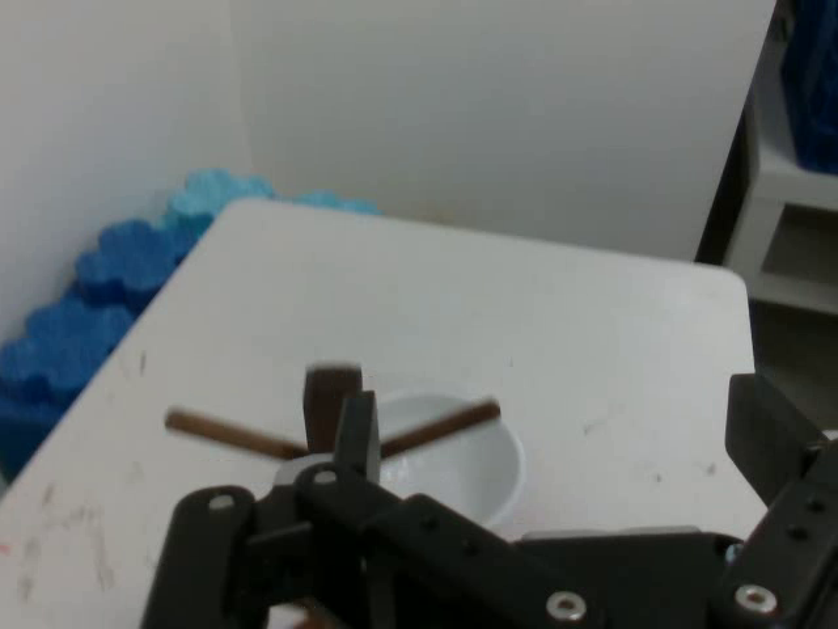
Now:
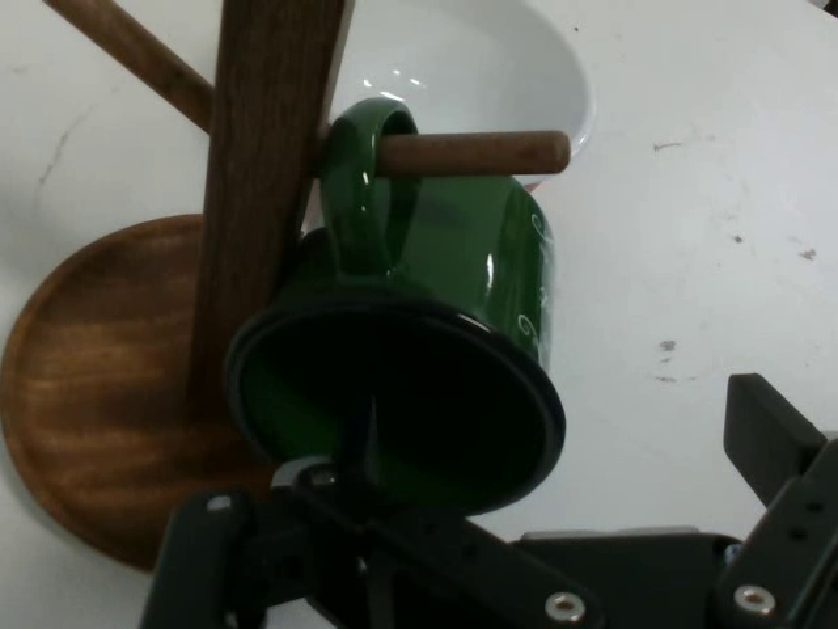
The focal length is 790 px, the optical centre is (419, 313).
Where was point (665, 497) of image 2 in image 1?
out of view
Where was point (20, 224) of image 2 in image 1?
out of view
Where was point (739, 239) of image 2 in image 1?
[659, 478]
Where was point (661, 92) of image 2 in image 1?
[579, 387]
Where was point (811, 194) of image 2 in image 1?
[703, 424]
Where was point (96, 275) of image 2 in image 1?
out of view
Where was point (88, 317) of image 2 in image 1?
out of view
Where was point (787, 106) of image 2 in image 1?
[671, 359]
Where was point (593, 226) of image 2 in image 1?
[558, 512]
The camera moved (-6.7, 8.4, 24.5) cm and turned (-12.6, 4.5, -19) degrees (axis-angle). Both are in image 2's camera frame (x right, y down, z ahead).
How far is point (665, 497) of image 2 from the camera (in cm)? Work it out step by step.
Match in image 1: out of view, so can't triangulate
Estimated depth ≈ 34.1 cm
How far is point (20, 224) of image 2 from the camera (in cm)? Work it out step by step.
Match in image 1: out of view, so can't triangulate
Estimated depth ≈ 31.4 cm
